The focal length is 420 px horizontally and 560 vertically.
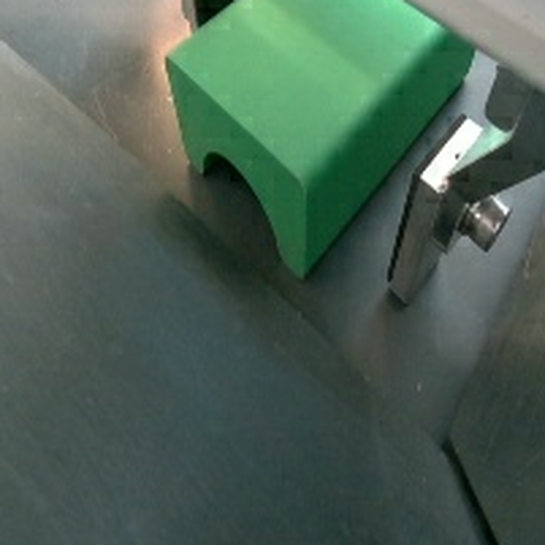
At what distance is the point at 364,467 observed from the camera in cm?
8.2

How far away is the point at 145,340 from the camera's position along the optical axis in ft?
0.26

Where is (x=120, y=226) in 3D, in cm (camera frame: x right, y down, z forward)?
(-3.8, -0.9, 10.6)

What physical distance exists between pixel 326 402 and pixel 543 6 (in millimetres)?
67

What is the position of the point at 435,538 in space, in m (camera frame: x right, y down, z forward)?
(0.030, 0.036, 0.077)

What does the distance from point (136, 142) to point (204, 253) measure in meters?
0.07

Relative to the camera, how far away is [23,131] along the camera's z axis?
0.12 meters

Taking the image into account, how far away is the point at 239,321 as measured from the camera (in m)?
0.10

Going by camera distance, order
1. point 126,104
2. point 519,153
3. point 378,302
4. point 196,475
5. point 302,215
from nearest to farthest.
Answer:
point 196,475 → point 519,153 → point 302,215 → point 378,302 → point 126,104

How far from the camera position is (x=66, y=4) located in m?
0.20

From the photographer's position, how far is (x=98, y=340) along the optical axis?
0.242ft

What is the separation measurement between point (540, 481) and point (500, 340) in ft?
0.11

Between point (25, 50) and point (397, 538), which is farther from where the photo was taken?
point (25, 50)

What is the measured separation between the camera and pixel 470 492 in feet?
0.31

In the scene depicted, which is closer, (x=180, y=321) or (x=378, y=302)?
(x=180, y=321)

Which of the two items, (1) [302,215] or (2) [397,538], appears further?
(1) [302,215]

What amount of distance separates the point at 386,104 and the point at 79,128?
9.9 centimetres

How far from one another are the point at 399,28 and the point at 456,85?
0.04m

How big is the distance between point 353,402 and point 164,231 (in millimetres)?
59

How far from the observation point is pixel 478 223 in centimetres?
10.5

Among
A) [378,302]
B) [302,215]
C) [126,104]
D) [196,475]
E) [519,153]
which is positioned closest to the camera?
[196,475]

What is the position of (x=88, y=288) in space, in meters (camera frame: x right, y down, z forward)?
(-0.035, 0.002, 0.082)

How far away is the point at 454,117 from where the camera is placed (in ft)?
0.52
